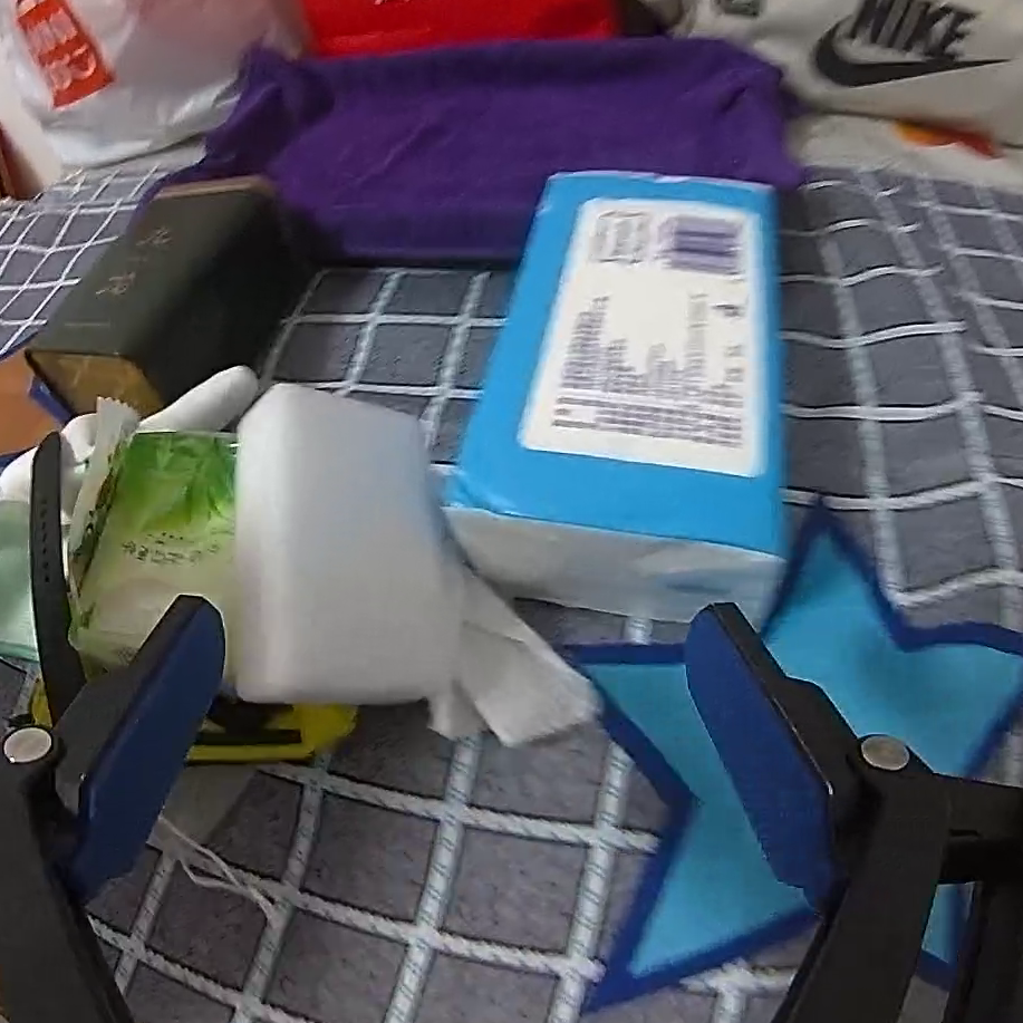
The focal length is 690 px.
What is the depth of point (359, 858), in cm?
17.0
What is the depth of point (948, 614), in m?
0.169
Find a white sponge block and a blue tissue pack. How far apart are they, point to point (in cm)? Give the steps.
White sponge block: pixel (343, 559), depth ~ 16.5 cm
Blue tissue pack: pixel (621, 457), depth ~ 17.5 cm
Offset across the image ~ 7.5 cm
Depth offset = 17.5 - 16.5 = 1.0 cm
Straight-line distance = sqrt(offset across the image**2 + depth offset**2) = sqrt(7.5**2 + 1.0**2) = 7.6 cm
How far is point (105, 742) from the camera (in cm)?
6.8
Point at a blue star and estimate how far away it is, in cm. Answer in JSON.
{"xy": [944, 689], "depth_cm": 15.5}
